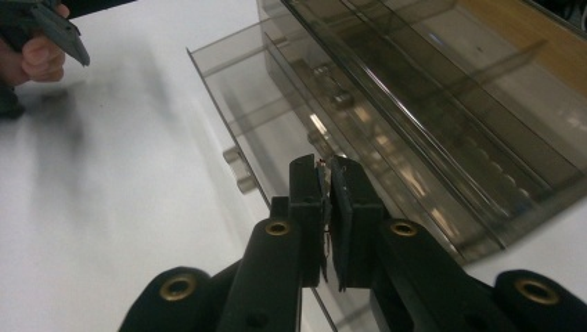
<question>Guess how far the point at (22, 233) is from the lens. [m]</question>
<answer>0.235 m</answer>
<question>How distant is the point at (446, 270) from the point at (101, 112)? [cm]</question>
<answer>32.6 cm</answer>
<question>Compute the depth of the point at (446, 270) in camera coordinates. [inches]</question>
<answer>2.3 in</answer>
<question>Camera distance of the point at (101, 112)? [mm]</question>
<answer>292 mm</answer>
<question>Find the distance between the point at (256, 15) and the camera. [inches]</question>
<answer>14.0 in</answer>
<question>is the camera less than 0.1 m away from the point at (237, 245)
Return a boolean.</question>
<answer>false</answer>
